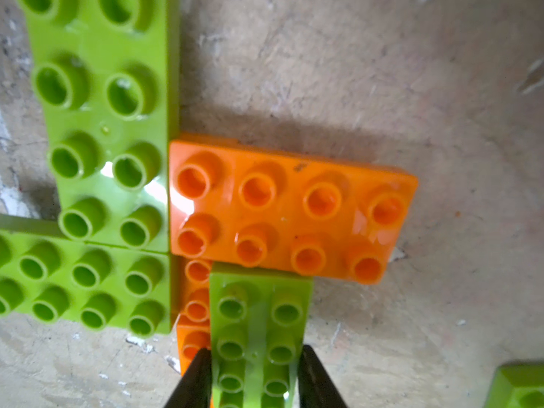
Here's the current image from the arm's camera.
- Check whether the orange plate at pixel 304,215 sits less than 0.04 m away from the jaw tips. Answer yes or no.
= No
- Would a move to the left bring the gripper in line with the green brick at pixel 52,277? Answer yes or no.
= Yes
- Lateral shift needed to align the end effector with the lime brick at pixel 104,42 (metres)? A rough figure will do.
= left 0.03
